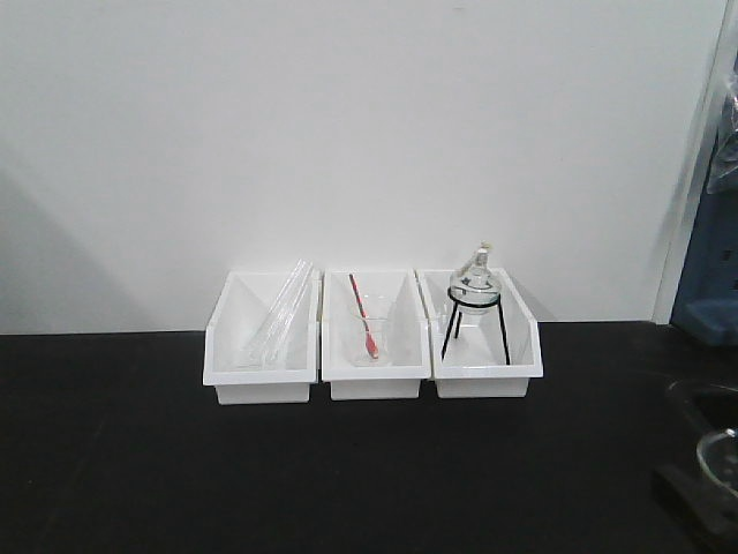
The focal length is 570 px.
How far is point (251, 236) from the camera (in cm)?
94.5
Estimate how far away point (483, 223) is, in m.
0.956
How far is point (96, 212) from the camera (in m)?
0.925
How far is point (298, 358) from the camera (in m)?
0.928
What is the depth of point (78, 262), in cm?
95.4
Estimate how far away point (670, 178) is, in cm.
94.2
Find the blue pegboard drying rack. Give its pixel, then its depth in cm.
(706, 305), 99.8 cm
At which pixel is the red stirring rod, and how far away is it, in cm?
(370, 342), 92.8 cm
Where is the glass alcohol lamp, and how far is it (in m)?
(475, 276), 0.851 m
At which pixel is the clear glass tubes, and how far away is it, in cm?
(285, 313), 97.0 cm
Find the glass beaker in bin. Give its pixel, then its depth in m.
(369, 335), 0.927 m
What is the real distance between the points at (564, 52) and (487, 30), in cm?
12.5
